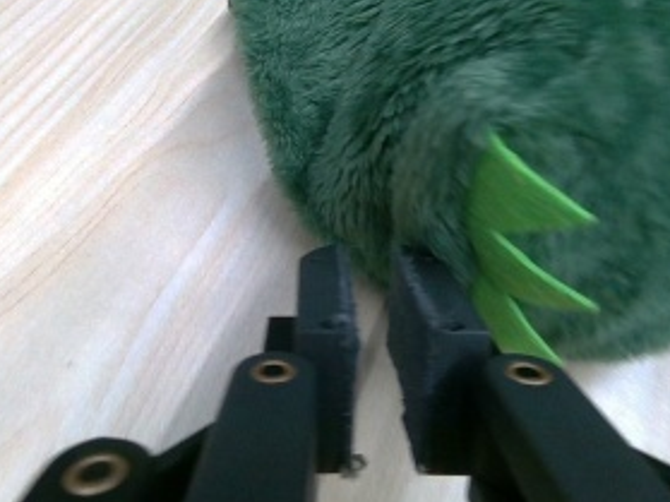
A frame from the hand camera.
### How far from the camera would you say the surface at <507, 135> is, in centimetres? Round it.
9 centimetres.

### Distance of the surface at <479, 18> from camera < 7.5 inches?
Yes.

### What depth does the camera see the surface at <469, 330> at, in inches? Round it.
3 inches.

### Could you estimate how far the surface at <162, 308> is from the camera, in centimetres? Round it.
13 centimetres.

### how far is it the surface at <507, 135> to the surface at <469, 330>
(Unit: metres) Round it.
0.04 metres.

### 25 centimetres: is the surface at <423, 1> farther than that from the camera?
No.

